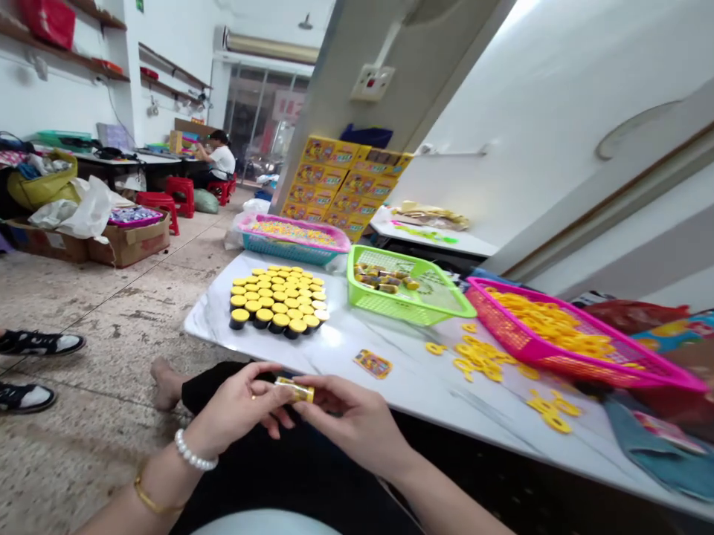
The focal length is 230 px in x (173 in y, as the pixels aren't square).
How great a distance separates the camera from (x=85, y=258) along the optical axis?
95.4cm

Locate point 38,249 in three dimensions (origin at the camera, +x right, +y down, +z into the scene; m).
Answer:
(-1.919, -0.156, 0.796)

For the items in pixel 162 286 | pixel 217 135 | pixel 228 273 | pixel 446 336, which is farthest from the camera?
pixel 217 135

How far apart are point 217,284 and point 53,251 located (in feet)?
5.170

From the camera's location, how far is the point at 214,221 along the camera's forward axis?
227.6cm

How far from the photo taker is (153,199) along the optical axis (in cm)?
137.5

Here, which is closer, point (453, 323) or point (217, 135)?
point (453, 323)

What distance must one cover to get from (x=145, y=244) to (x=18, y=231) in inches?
28.84

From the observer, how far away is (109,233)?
3.027 ft

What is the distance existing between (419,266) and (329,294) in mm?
376

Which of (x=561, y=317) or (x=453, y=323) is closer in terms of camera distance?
(x=453, y=323)

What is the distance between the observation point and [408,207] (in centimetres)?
224.1

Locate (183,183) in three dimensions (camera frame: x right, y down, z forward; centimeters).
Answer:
(-164.0, -114.3, 188.0)

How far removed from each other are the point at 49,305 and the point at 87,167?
144.5cm

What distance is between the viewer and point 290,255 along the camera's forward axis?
69.9 cm

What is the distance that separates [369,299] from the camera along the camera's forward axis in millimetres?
626

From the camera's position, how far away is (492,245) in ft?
6.825

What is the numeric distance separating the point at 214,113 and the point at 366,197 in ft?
14.309

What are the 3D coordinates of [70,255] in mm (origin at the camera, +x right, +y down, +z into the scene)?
(-1749, -101, 896)

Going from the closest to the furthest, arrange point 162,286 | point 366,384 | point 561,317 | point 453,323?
point 366,384 → point 453,323 → point 561,317 → point 162,286

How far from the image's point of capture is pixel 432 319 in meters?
0.695

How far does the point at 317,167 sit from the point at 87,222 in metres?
1.184

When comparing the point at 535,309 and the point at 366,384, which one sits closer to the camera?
the point at 366,384
